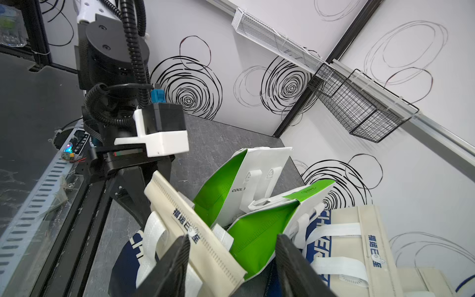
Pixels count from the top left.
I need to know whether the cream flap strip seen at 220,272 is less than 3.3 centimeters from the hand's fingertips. No
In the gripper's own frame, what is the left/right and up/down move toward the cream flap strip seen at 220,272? 1.0 centimeters left; 4.9 centimeters down
